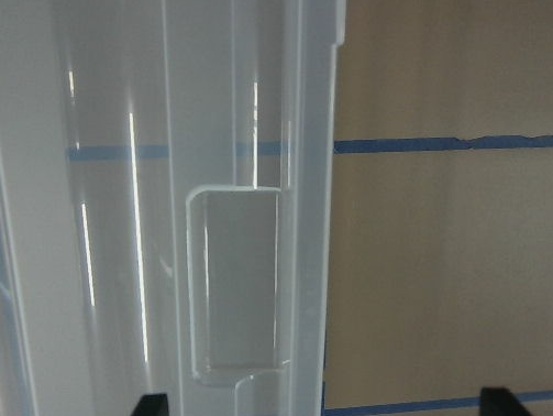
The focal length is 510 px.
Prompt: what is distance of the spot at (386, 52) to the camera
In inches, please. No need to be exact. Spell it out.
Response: fifteen inches

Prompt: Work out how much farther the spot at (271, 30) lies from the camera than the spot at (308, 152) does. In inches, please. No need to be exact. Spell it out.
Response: six inches

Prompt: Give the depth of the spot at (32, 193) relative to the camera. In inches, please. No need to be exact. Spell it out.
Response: fifteen inches

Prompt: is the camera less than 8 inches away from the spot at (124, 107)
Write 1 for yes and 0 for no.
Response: 0

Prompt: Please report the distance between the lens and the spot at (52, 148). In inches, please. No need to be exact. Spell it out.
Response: fourteen inches

